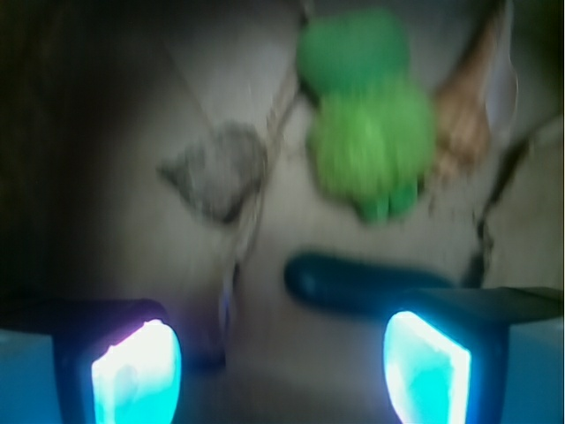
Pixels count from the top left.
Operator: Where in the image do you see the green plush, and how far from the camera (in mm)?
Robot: (x=367, y=132), 88 mm
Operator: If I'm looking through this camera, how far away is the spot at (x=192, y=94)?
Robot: 112 mm
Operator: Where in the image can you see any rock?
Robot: (x=217, y=170)
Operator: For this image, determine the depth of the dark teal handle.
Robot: 111 mm
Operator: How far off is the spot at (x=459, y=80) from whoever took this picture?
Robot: 98 mm
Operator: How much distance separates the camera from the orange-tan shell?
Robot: 94 mm
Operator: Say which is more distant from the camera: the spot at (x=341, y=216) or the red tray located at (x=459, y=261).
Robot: This photo doesn't show any red tray.
